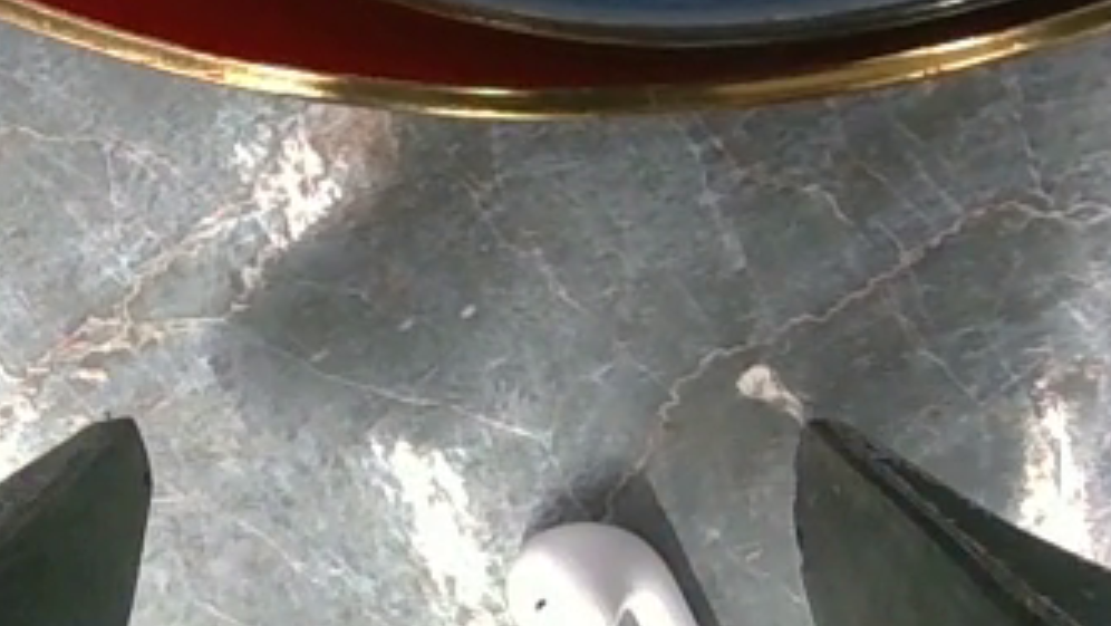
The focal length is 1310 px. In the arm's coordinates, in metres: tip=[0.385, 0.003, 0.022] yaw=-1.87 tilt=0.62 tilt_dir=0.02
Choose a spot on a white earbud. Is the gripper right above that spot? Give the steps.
White earbud: at (583, 574)
Spot straight below the gripper: (490, 419)
Error right in the picture ≈ 0.013 m
Error up in the picture ≈ -0.014 m
Picture right, in the arm's axes = (cos(yaw), sin(yaw)) = (cos(-1.87), sin(-1.87)) = (-0.295, -0.956)
Picture up, in the arm's axes = (-sin(yaw), cos(yaw)) = (0.956, -0.295)
Move = error right * picture right + error up * picture up = 0.013 * (-0.295, -0.956) + (-0.014) * (0.956, -0.295) = (-0.017, -0.008) m
Target = tip + move = (0.385, 0.003) + (-0.017, -0.008) = (0.368, -0.005) m
Length of the move = sqrt((-0.017)^2 + (-0.008)^2) = 0.019 m
Lined up (within 0.02 m)? 0.019 < 0.02, so yes
